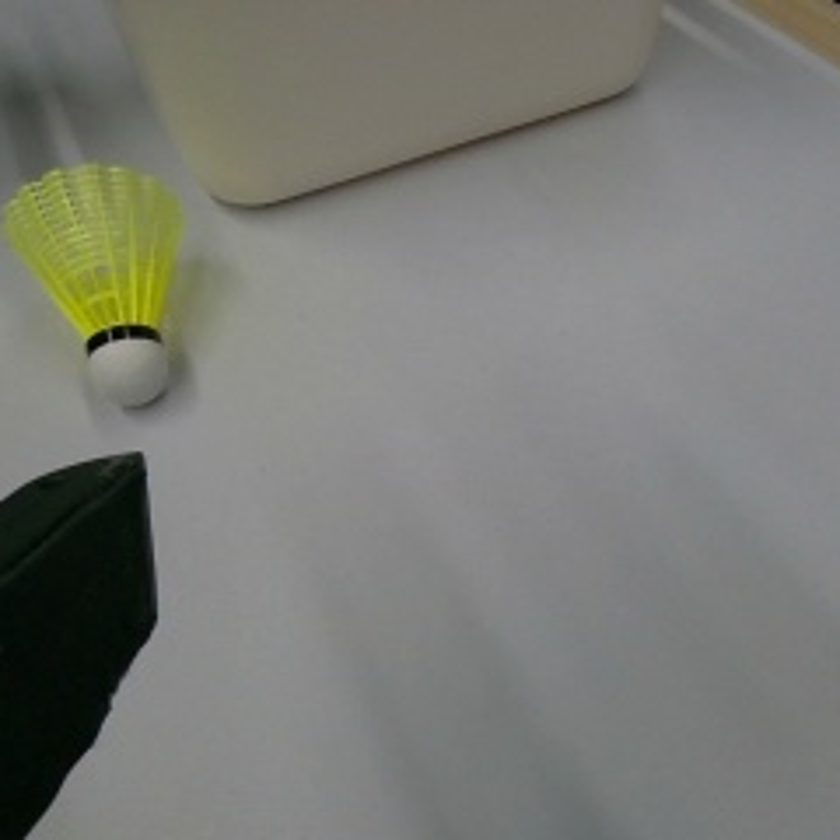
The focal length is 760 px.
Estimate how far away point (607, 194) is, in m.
0.35
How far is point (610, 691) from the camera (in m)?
0.21
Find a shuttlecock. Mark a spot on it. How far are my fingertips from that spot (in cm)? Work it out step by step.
Where the fingertips would meet: at (507, 464), depth ≈ 11.2 cm
Shuttlecock: at (110, 264), depth ≈ 27.1 cm
Ahead = object depth - fingertip depth = 27.1 - 11.2 = 15.9 cm
Right of the fingertips ≈ -12.9 cm
Down from the fingertips ≈ -6.2 cm
Total distance = √(ahead² + right² + down²) = √(15.9² + (-12.9)² + (-6.2)²) = 21.4 cm
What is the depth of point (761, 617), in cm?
22.5
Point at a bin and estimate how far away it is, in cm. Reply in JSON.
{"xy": [390, 68], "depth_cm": 31.3}
